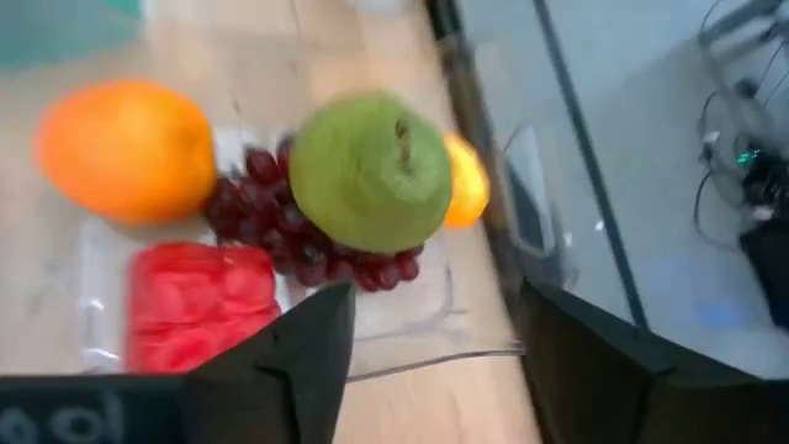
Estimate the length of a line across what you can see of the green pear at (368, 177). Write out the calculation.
True size ~ 6.6 cm
Opposite edges: (322, 229), (422, 118)
Size in pixels = sqrt((422 - 322)**2 + (229 - 118)**2) = 149 px
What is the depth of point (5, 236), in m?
0.210
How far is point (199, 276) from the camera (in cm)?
16.0
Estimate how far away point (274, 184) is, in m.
0.213
